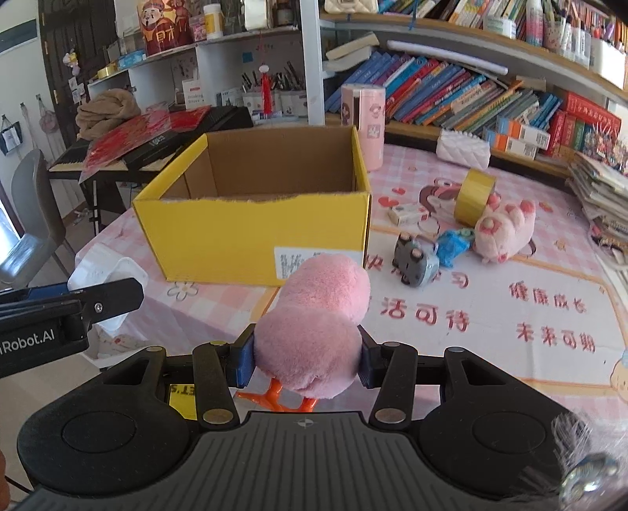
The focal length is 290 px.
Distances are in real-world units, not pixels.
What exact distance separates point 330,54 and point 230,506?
2.642ft

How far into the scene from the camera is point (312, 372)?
0.10 meters

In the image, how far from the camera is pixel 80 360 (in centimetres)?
101.1

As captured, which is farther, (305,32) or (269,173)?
(305,32)

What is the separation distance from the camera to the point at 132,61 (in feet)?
2.68

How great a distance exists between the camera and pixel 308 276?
0.450 ft

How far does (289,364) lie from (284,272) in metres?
0.21

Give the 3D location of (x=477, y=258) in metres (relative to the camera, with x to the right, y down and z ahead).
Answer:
(0.230, -0.004, 0.341)

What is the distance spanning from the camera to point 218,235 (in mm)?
285

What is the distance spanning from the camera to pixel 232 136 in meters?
0.42

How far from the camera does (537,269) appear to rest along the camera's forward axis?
315mm

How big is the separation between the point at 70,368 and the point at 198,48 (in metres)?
1.43

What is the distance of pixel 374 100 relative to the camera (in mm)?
443

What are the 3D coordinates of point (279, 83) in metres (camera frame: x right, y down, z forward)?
(-0.082, -0.576, 0.826)

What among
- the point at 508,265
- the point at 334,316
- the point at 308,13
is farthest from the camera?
the point at 308,13

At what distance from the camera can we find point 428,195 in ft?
1.51

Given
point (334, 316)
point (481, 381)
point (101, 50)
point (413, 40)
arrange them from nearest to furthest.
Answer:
1. point (481, 381)
2. point (334, 316)
3. point (413, 40)
4. point (101, 50)

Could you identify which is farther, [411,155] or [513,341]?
[411,155]

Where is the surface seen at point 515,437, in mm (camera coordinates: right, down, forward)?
(44, 37, 40)

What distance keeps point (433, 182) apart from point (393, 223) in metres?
0.18

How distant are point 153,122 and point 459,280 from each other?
0.93 meters

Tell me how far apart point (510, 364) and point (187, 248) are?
358 millimetres

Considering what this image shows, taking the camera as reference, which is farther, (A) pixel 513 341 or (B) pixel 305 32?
(B) pixel 305 32
